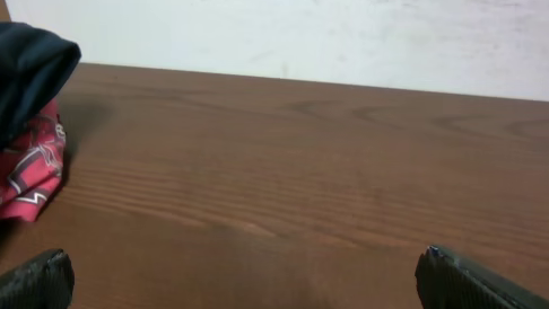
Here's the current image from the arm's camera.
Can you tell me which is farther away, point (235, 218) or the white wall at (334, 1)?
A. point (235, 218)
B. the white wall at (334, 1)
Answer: B
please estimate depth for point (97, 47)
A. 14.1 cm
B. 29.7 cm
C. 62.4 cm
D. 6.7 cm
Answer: C
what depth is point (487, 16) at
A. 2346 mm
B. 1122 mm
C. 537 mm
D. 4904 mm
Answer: C
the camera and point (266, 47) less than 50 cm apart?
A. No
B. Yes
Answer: A
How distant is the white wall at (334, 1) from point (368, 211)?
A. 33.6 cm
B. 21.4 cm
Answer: A
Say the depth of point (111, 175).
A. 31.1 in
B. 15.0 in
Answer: B
